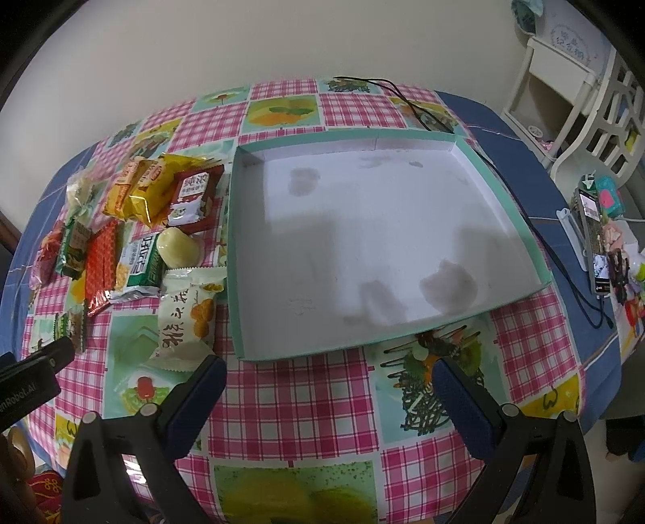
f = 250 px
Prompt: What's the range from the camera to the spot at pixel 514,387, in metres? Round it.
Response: Approximately 0.16 m

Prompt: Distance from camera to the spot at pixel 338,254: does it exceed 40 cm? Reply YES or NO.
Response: NO

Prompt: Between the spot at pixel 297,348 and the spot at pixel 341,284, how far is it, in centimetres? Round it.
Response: Approximately 6 cm

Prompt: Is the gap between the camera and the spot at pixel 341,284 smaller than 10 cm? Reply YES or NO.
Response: NO

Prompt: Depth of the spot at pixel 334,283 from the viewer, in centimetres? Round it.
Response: Approximately 20 cm

